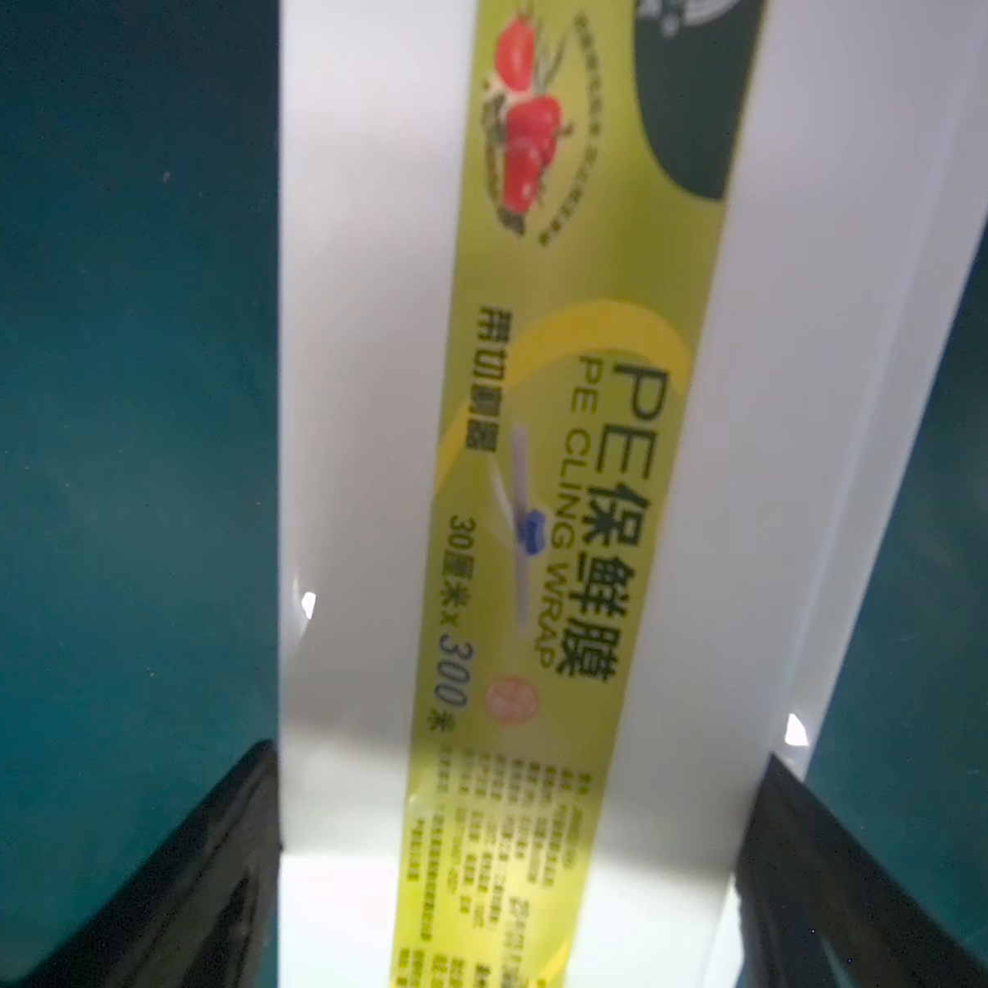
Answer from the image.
how far away is the label seen at <604, 84> from the camera in this shot
Answer:
The camera is separated from the label seen at <604, 84> by 2.3 inches.
Camera view: the label seen at <604, 84> left or right of the gripper?
Answer:
The label seen at <604, 84> is positioned to the gripper's right.
